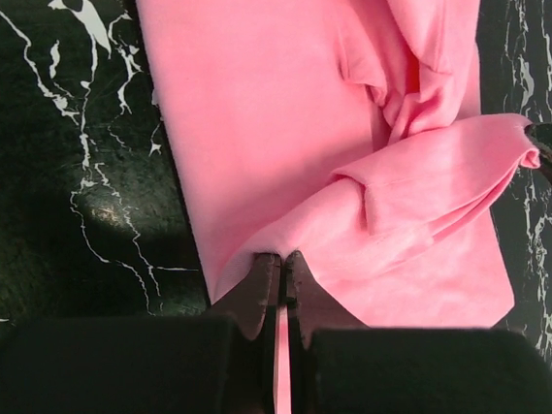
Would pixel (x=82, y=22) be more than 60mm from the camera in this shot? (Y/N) Y
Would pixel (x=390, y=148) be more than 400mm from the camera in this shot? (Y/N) N
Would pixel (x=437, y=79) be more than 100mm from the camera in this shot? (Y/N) Y
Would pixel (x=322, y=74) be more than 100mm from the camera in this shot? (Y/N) Y
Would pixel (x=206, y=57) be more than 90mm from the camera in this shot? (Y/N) Y
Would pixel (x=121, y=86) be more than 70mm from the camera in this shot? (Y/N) Y
